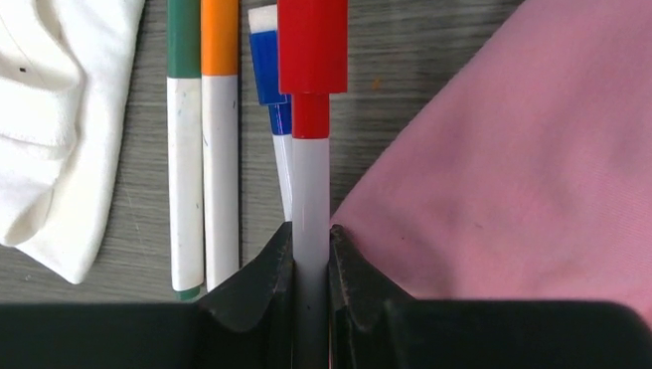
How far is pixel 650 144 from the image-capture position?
9.4 centimetres

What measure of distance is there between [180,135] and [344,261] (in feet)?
0.265

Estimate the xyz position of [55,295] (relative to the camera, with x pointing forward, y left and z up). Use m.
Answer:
(0.215, 0.138, -0.057)

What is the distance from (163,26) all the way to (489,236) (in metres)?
0.127

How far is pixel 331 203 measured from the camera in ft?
0.504

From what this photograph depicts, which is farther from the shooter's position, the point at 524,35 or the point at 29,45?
the point at 29,45

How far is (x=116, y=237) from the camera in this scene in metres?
0.189

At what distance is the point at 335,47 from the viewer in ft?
0.328

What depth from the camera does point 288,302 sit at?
10.4 cm

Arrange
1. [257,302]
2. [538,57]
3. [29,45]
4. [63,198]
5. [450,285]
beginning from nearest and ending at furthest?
1. [257,302]
2. [538,57]
3. [450,285]
4. [29,45]
5. [63,198]

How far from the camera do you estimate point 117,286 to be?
0.656ft

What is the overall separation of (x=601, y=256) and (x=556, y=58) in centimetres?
5.1

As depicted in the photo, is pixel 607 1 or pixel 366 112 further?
pixel 366 112

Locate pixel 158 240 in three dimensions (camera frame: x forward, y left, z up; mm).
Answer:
(183, 72, -24)

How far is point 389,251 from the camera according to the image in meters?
0.132

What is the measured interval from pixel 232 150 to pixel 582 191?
10.7 cm

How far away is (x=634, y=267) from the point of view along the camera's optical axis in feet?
0.355

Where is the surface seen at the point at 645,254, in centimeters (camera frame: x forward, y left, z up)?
(10.6, -7.9, -1.7)

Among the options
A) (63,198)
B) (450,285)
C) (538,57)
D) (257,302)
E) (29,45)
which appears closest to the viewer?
(257,302)

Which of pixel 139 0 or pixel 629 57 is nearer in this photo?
pixel 629 57

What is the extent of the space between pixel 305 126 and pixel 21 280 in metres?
0.202

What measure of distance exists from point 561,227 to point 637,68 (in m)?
0.040

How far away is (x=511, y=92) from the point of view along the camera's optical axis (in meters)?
0.106
